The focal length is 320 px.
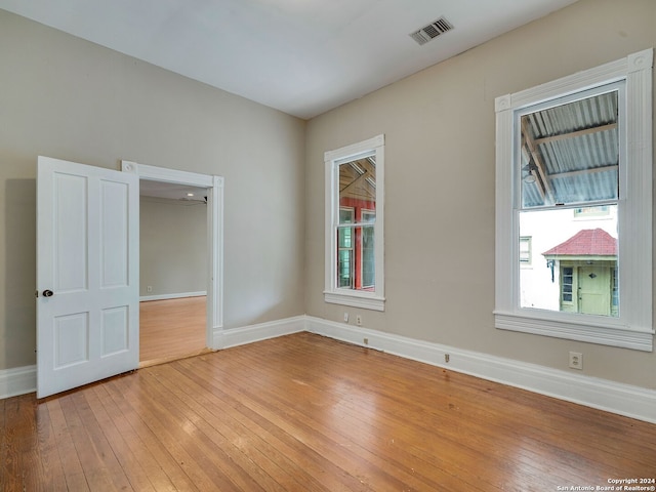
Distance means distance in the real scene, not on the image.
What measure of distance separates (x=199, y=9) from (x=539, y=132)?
327cm

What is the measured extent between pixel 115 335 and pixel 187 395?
1088 mm

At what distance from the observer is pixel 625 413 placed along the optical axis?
8.07 feet

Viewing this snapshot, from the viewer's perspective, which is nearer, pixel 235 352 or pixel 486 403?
pixel 486 403

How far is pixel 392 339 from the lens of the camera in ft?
13.1

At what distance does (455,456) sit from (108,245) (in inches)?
138

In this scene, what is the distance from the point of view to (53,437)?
223cm

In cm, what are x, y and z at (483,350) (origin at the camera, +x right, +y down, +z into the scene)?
(156, 104, 324)

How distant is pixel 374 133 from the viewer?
425cm

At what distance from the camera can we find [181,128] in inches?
154

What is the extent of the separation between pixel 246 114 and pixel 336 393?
148 inches

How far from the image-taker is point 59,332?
2912 mm

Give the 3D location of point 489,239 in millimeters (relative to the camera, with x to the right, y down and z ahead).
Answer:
(1608, -66, 3215)

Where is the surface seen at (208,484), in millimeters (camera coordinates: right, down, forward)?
(-656, 1310, 1773)

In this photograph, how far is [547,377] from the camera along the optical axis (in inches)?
111

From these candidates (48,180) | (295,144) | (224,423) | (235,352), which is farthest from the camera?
(295,144)

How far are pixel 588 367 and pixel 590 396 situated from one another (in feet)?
0.73

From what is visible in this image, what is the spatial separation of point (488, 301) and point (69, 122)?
4.49 m

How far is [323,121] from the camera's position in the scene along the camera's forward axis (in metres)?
4.96

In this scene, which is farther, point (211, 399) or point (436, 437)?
point (211, 399)

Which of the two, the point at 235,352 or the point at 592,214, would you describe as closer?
the point at 592,214

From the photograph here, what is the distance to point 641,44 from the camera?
246 centimetres

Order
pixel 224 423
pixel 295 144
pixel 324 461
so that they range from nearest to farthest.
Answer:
pixel 324 461, pixel 224 423, pixel 295 144
